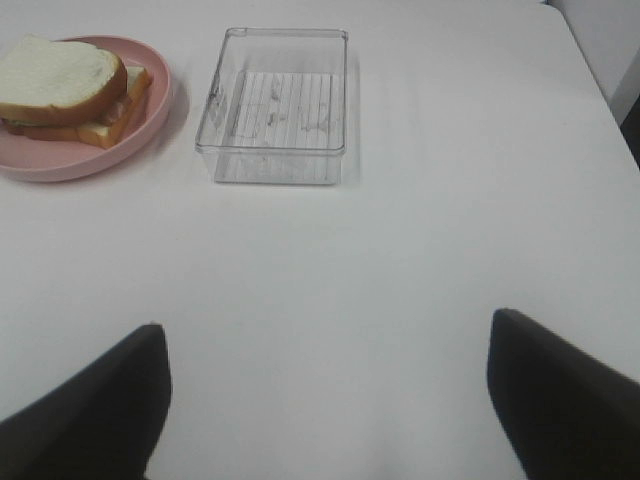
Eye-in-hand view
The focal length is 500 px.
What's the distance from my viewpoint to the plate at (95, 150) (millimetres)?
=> About 494 mm
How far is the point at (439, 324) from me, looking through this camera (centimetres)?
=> About 38.2 cm
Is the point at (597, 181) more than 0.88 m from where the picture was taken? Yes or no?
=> No
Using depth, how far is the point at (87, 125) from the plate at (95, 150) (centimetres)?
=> About 2.5 cm
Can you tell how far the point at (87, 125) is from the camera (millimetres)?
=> About 484 mm
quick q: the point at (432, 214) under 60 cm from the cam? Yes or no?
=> Yes
